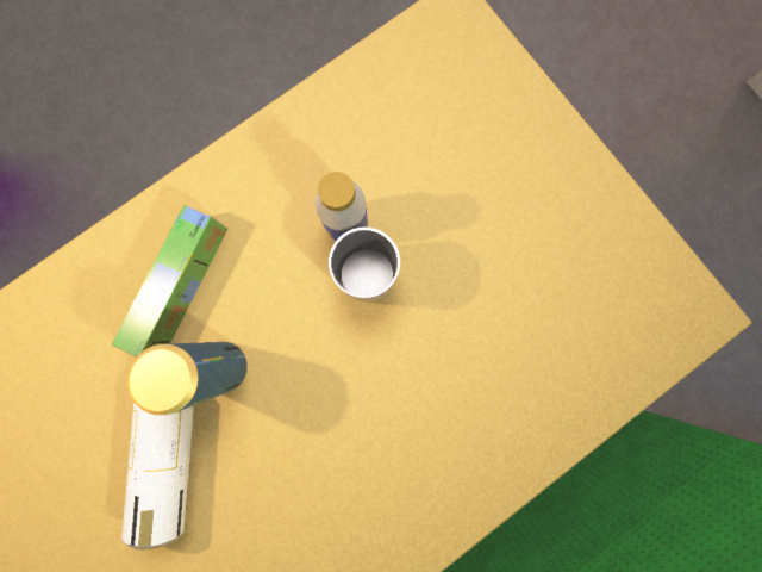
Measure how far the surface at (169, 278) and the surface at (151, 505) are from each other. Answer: 20.7 centimetres.
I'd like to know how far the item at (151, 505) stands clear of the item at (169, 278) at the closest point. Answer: 3.5 centimetres.
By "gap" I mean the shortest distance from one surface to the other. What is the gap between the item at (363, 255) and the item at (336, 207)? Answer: 0.5 centimetres.
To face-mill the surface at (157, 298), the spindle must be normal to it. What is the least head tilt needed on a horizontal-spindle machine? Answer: 90°.
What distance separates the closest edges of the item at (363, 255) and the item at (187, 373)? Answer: 12.1 centimetres.
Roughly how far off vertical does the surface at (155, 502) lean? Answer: 67°.
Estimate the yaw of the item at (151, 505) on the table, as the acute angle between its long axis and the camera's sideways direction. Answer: 88°.
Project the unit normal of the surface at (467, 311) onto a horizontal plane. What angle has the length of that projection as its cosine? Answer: 90°.
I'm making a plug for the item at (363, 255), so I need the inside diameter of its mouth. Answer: 5.9 centimetres.
